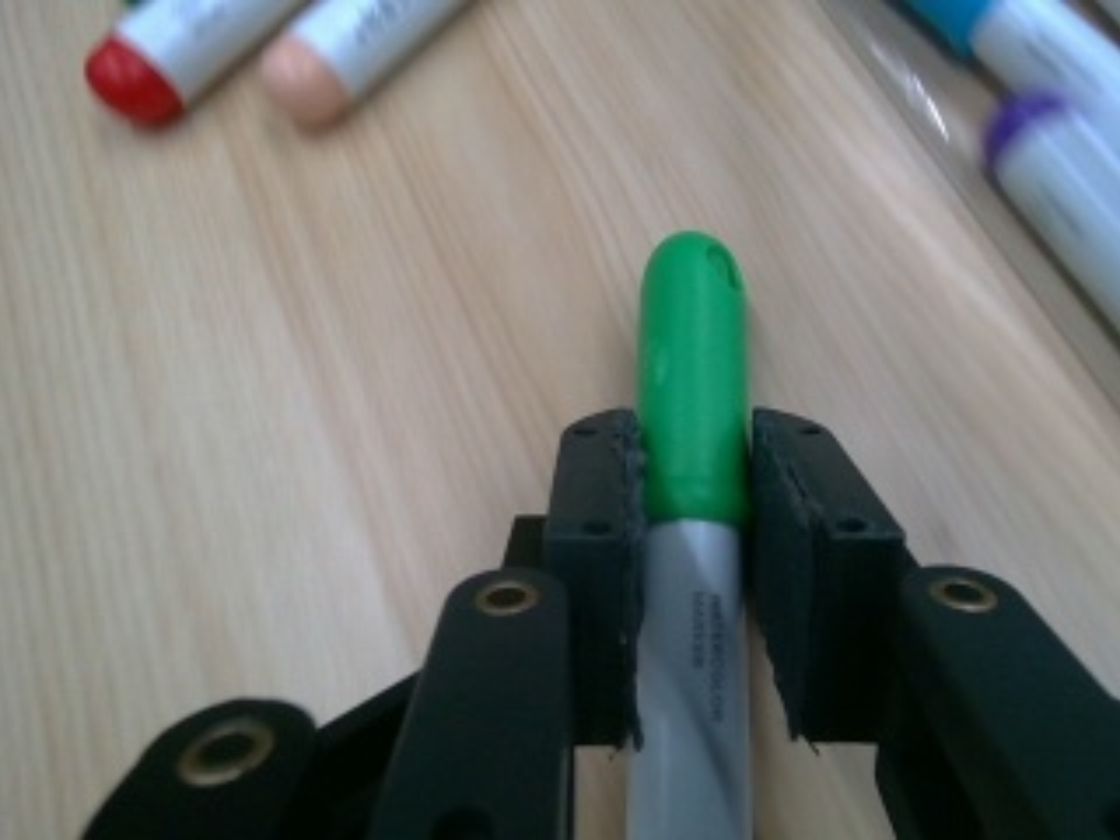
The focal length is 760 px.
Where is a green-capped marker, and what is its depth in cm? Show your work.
Location: (694, 365)
Endpoints: (642, 378), (743, 378)
Size in the image = 743 - 642 = 101 px
Actual size ≈ 1.3 cm
Distance = focal length * actual size / size in the image = 760 * 1.3 / 101 = 9.8 cm
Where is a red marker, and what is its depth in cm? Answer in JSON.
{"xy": [180, 40], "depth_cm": 13.5}
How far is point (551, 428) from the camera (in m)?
0.119
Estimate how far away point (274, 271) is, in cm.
13.0
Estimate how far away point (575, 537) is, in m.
0.070
